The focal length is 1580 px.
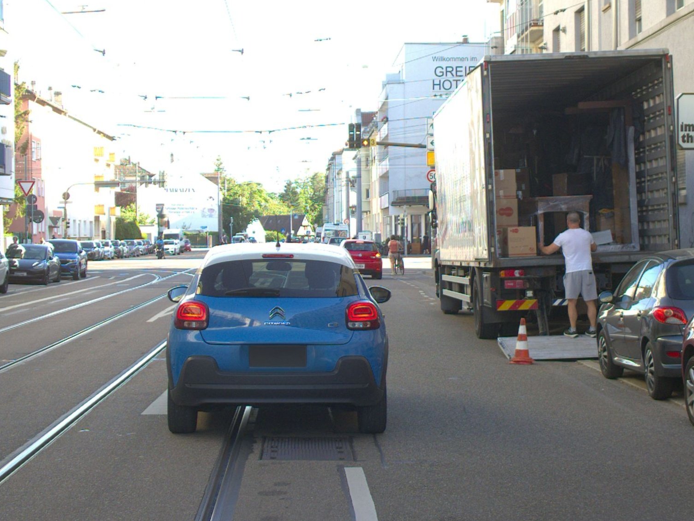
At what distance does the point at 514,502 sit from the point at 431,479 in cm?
96

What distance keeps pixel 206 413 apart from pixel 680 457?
3.51 m

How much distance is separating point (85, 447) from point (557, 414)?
4.50 m

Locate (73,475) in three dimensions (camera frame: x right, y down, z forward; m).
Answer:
(-1.76, 1.37, 10.15)

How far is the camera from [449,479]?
32.8ft

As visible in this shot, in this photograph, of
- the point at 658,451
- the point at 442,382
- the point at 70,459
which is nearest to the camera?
the point at 70,459

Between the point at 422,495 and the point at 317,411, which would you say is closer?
the point at 422,495

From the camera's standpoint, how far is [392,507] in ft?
29.2

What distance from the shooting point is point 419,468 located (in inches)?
410

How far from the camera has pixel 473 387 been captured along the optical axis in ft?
53.8

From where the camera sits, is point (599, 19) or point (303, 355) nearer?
point (303, 355)

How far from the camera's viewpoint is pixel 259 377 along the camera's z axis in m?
11.4

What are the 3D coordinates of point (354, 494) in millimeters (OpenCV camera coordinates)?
(44, 1365, 9300)

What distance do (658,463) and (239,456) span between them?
2.91 meters

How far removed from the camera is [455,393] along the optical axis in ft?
51.6

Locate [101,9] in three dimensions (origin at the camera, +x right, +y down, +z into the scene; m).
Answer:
(-8.05, -8.14, 51.73)

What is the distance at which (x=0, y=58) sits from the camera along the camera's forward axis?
58210 millimetres

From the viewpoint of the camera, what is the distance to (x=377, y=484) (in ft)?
32.0

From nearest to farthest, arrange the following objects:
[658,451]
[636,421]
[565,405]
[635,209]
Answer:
1. [658,451]
2. [636,421]
3. [565,405]
4. [635,209]

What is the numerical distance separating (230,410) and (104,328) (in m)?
14.3

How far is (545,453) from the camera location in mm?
11356

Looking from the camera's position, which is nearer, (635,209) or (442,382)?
(442,382)

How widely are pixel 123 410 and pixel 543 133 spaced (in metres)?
17.0
